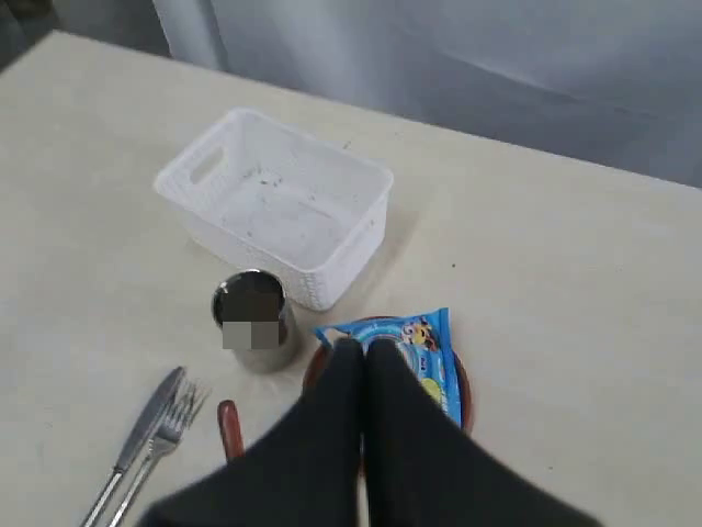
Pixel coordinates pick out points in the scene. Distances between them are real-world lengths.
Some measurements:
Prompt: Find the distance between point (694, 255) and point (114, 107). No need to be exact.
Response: About 747 millimetres

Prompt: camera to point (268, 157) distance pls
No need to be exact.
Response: About 638 millimetres

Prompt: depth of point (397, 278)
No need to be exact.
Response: About 571 millimetres

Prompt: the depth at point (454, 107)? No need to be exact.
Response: About 991 millimetres

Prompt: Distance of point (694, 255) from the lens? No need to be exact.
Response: About 568 millimetres

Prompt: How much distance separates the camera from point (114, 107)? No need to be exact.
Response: About 768 millimetres

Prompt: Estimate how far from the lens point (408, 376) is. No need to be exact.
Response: About 98 millimetres

